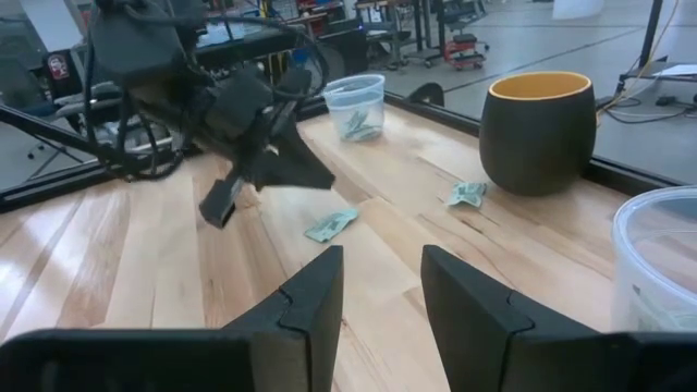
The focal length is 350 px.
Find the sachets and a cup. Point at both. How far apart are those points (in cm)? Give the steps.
Sachets: at (331, 224), depth ≈ 38.9 cm
Cup: at (538, 130), depth ≈ 31.1 cm
Gap across the image ≈ 20.7 cm
Depth gap = 38.9 - 31.1 = 7.8 cm
Distance = √(gap across the image² + depth gap²) = √(20.7² + 7.8²) = 22.1 cm
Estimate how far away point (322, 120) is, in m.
0.722
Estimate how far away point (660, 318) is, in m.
0.164
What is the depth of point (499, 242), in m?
0.316
